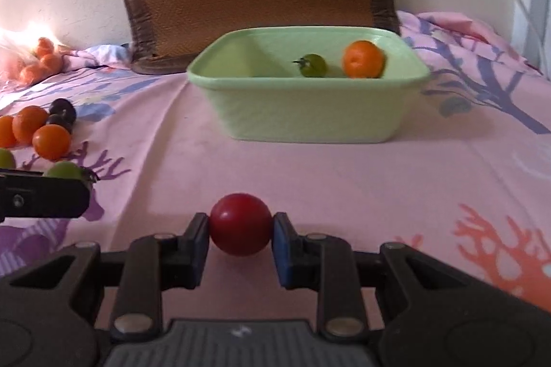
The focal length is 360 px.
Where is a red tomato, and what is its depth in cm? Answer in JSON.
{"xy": [240, 219], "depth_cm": 12.4}
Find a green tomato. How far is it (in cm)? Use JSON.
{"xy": [0, 159], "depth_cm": 23.2}
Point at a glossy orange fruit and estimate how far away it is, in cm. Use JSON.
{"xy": [362, 58], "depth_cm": 31.6}
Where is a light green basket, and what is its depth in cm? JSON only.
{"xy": [258, 94], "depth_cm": 22.6}
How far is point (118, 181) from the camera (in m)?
0.229
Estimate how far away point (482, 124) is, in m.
0.246
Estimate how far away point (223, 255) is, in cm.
16.9
